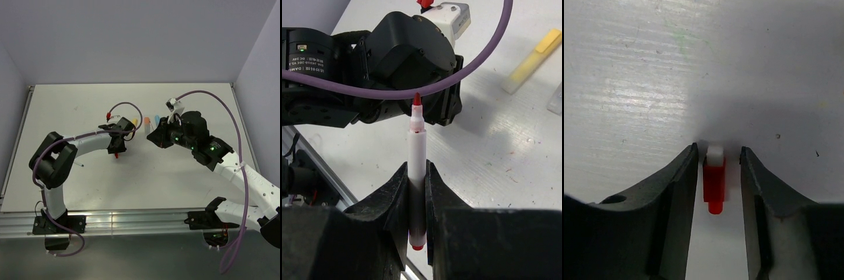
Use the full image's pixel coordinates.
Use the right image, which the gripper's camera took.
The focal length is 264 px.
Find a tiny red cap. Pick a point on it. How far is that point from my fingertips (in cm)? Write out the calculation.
Where the fingertips would meet: at (719, 151), depth ≈ 14.9 cm
Tiny red cap: at (714, 182), depth ≈ 14.7 cm
Forward = object depth - fingertip depth = 14.7 - 14.9 = -0.2 cm
Right of the fingertips ≈ -0.3 cm
Down from the fingertips ≈ 1.7 cm
Total distance = √(forward² + right² + down²) = √((-0.2)² + (-0.3)² + 1.7²) = 1.7 cm
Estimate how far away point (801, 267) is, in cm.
3.4
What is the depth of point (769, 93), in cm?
14.1
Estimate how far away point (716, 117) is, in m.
0.146
